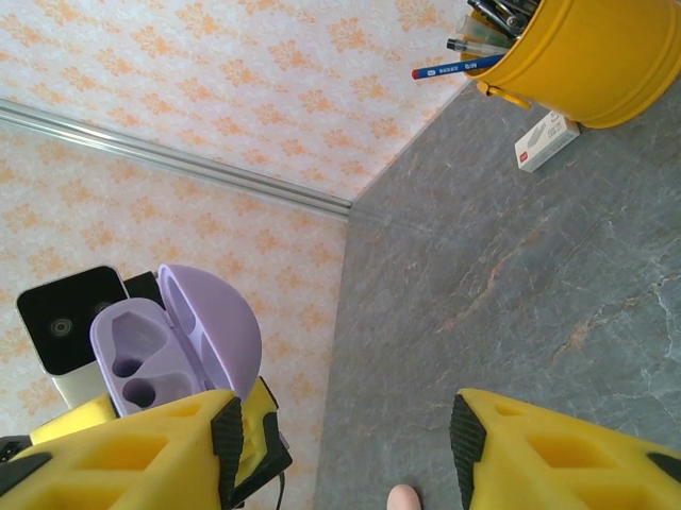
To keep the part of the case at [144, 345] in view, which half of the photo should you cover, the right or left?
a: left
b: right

b

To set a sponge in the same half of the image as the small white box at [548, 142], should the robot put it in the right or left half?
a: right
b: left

a

